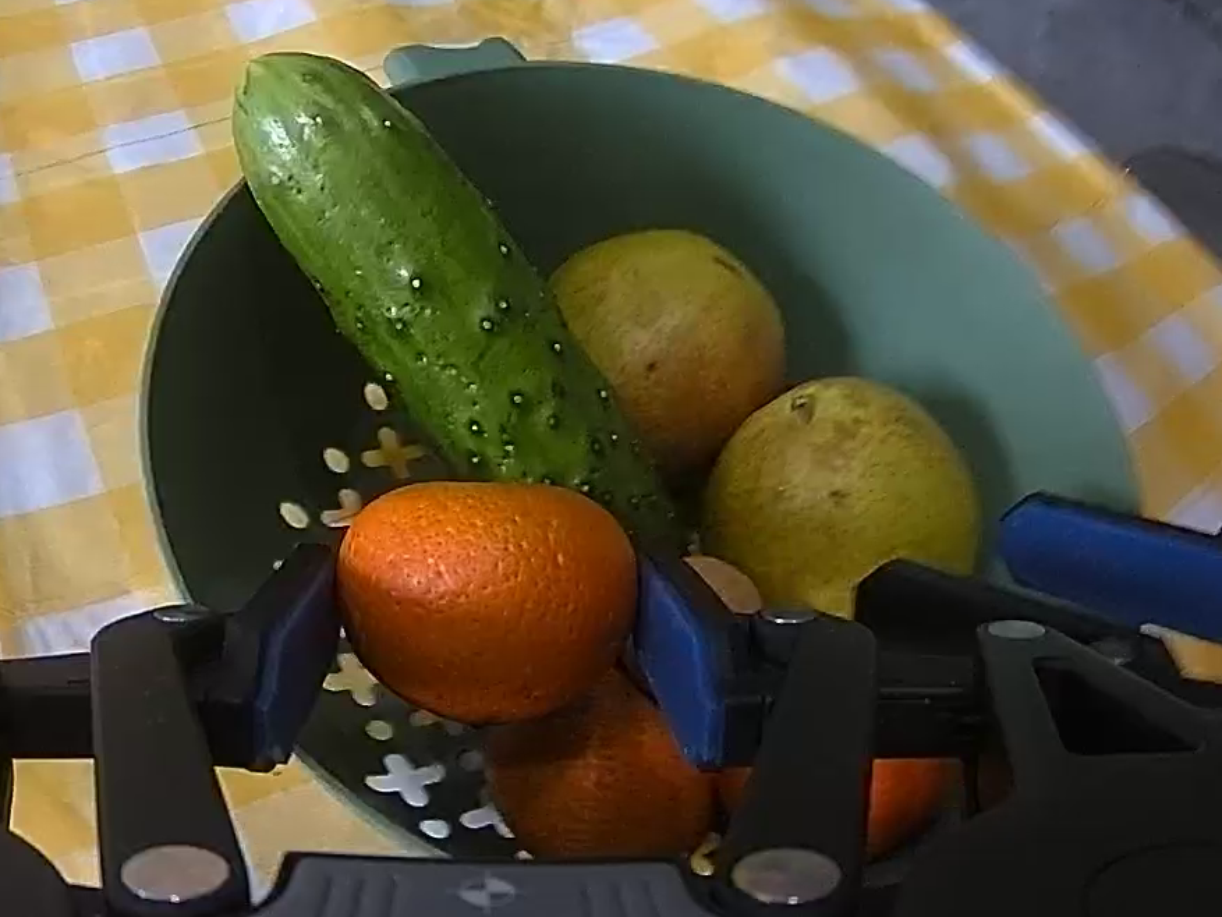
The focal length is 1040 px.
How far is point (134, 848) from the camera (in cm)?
6.3
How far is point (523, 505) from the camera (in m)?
0.140
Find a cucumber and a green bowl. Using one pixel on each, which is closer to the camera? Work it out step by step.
Cucumber: at (421, 278), depth ~ 18.5 cm
Green bowl: at (885, 278), depth ~ 25.0 cm
Comparison: 18.5 < 25.0
Answer: cucumber
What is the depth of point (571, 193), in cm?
25.6
